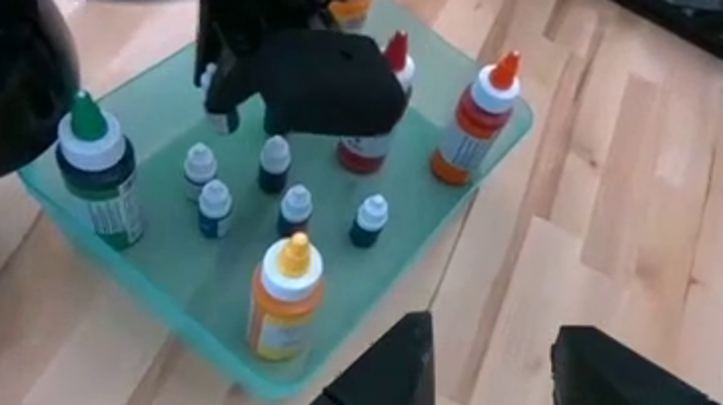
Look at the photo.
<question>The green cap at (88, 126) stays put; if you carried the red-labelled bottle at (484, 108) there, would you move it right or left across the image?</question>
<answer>left</answer>
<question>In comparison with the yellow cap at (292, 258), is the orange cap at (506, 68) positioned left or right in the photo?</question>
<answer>right</answer>
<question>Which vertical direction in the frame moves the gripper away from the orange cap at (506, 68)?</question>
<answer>down</answer>
